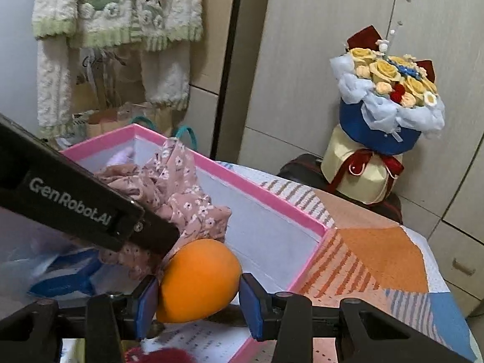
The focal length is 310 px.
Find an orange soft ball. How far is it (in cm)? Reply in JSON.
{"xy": [200, 287], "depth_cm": 13.4}
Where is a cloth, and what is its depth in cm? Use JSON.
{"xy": [181, 188], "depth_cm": 17.9}
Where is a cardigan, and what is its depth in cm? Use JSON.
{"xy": [118, 0], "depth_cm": 71.9}
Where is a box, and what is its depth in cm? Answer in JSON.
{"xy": [277, 201], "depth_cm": 22.0}
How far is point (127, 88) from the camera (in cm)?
131.0
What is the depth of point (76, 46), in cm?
77.3
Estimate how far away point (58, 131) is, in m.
0.916
